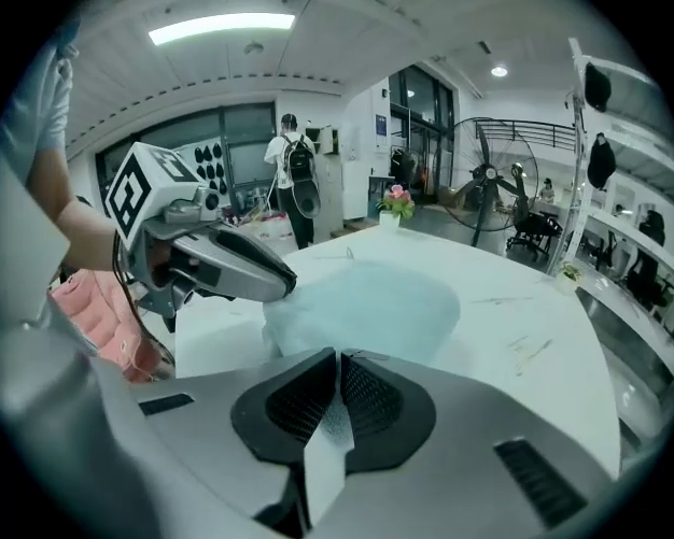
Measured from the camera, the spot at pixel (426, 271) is 0.32 m away.
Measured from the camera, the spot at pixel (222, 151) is 2.12 m away.
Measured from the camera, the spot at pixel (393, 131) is 3.22 m away.
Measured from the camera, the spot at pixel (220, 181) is 2.31 m away.
